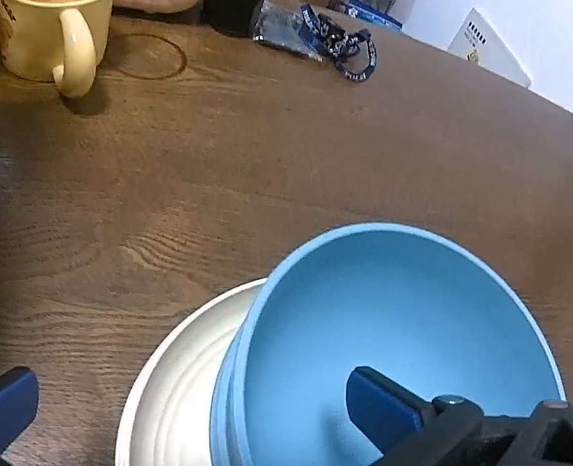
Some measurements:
The range offset of point (x=391, y=120) beyond point (x=98, y=192) is 18 centimeters.
The camera is separated from point (x=322, y=89) by 47 centimeters.
In this image, the depth of point (x=434, y=437) is roughly 8 centimeters.
